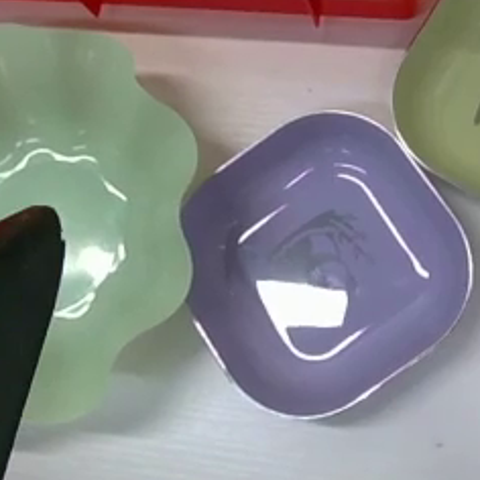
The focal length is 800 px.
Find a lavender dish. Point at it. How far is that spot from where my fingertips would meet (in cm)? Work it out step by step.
Where the fingertips would meet: pixel (285, 229), depth: about 14.9 cm
Lavender dish: pixel (328, 249), depth: about 45.2 cm
Ahead = object depth - fingertip depth = 45.2 - 14.9 = 30.3 cm
Right of the fingertips: about 1.2 cm
Down from the fingertips: about 5.0 cm
Total distance = sqrt(ahead^2 + right^2 + down^2) = sqrt(30.3^2 + 1.2^2 + 5.0^2) = 30.7 cm
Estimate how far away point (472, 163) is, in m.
0.452
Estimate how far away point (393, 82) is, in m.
0.478
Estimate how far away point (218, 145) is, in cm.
48.4
